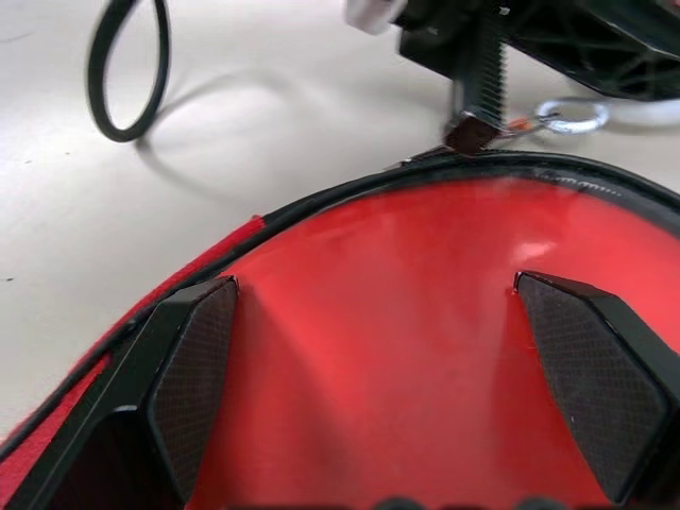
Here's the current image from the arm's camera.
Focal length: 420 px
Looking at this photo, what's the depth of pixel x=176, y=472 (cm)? 6.4 cm
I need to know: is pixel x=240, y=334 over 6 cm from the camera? Yep
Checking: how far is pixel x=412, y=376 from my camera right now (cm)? 9.3 cm
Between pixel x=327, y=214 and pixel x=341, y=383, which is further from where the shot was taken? Pixel x=327, y=214
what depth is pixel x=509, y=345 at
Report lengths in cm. 9.7 cm
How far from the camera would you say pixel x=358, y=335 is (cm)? 9.8 cm
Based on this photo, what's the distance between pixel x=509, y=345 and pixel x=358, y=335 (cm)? 3.5 cm
